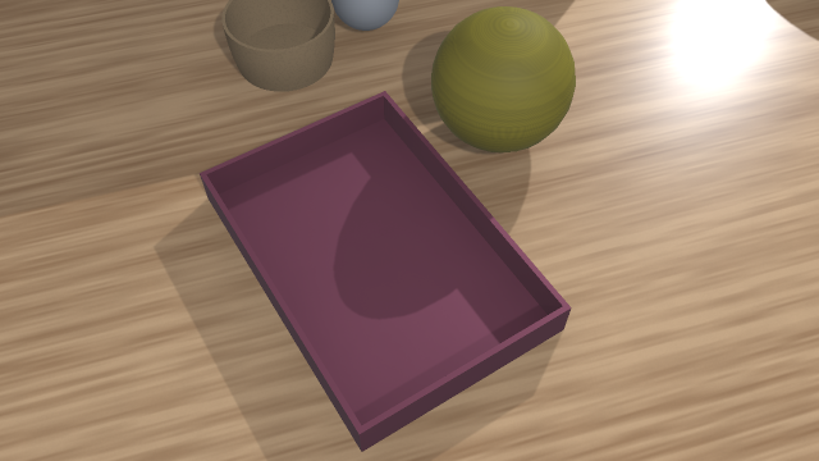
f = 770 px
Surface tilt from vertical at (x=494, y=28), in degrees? Around 79 degrees
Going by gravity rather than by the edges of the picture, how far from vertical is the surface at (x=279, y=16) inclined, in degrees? Around 8 degrees
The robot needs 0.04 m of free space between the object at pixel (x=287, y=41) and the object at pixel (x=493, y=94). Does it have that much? Yes
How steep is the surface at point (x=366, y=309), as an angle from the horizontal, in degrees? Around 0 degrees
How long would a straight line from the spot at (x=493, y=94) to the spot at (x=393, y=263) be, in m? Around 0.09 m
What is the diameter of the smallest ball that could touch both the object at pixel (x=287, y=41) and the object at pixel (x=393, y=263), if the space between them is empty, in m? Around 0.04 m
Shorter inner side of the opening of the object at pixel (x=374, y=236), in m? Around 0.10 m
